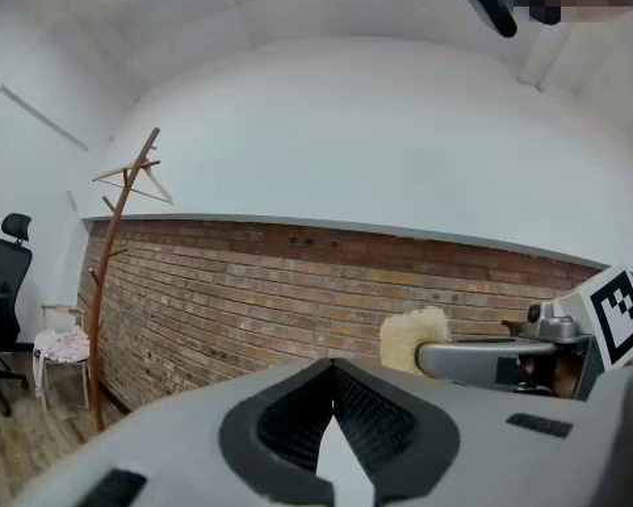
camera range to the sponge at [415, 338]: 141 mm
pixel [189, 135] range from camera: 1072 mm
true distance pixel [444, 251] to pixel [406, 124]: 590 mm
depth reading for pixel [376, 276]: 784 mm
